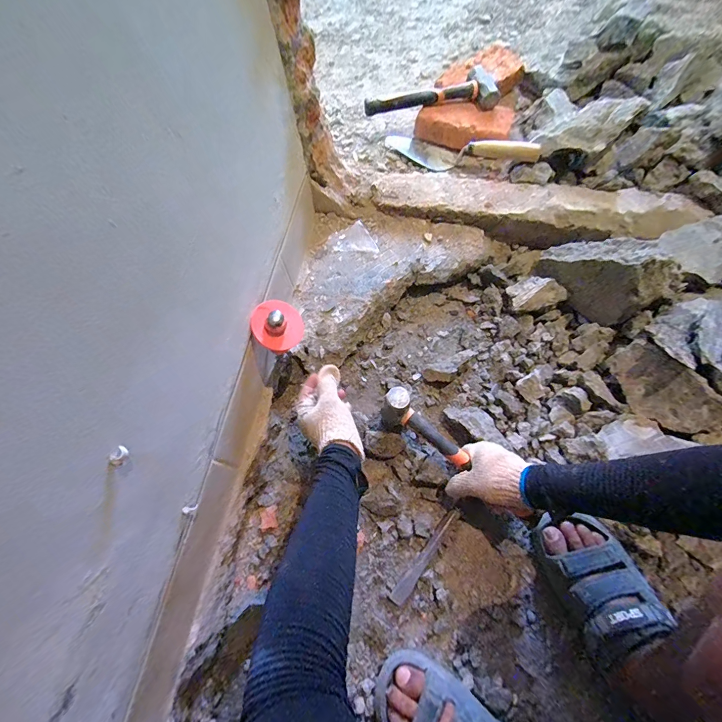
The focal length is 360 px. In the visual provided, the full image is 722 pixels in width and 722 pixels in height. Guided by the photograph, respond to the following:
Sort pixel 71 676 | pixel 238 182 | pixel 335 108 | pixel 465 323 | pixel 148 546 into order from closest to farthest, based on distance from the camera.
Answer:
1. pixel 71 676
2. pixel 148 546
3. pixel 238 182
4. pixel 465 323
5. pixel 335 108

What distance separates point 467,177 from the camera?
2.486 ft

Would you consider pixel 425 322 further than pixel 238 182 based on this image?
Yes

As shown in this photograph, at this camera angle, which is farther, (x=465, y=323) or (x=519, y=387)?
(x=465, y=323)

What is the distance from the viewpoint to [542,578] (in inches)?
21.24

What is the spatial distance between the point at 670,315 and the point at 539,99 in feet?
1.957

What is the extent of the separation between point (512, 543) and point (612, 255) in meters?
0.493

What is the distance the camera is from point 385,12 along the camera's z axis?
1040 mm

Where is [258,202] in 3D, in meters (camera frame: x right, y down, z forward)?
(-0.141, -0.218, 0.490)

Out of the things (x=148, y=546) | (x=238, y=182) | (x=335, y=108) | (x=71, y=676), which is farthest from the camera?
(x=335, y=108)

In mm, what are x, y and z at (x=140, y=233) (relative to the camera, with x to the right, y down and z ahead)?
(-178, -103, 288)

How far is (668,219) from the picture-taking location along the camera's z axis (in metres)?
0.684

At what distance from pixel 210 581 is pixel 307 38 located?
32.46 inches

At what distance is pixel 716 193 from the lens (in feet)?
2.137

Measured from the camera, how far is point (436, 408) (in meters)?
0.650

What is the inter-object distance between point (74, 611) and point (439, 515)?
0.470m

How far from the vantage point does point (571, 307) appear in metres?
0.664

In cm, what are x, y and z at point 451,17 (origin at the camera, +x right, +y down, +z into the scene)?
(25.9, -98.1, 101.7)

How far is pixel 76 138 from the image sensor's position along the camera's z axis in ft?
0.737

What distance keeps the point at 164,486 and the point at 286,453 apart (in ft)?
0.894

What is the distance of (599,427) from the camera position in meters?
0.562

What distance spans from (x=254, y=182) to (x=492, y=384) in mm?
508
